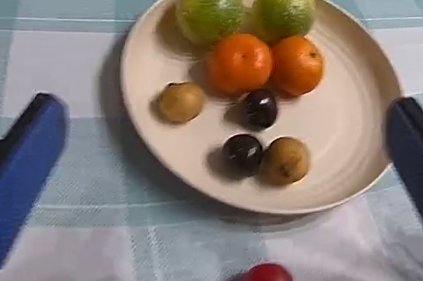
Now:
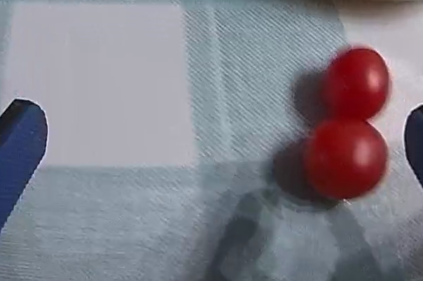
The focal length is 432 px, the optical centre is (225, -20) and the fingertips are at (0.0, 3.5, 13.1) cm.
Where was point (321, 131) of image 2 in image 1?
out of view
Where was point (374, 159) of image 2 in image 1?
out of view
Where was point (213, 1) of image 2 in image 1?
[152, 222]
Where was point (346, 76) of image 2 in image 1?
out of view
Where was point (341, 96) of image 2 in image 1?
out of view
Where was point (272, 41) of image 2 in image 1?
[201, 252]
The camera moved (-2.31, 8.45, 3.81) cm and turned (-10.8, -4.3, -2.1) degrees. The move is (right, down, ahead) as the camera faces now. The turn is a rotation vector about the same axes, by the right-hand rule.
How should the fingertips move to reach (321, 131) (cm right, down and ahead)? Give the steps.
Same point in image 1: out of view, so can't triangulate
Depth ≈ 15.1 cm
Right of the camera ≈ 3.6 cm
Down from the camera ≈ 5.6 cm
Offset = (right, down, depth) - fingertips = (3.6, 5.6, 15.1) - (0.0, 3.5, 13.1) = (3.6, 2.1, 2.0) cm
Between the fingers? no
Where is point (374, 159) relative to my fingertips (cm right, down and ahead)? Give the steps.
Same point in image 1: out of view, so can't triangulate
Depth ≈ 13.9 cm
Right of the camera ≈ 5.3 cm
Down from the camera ≈ 6.4 cm
Offset = (right, down, depth) - fingertips = (5.3, 6.4, 13.9) - (0.0, 3.5, 13.1) = (5.3, 2.9, 0.8) cm
Between the fingers? no
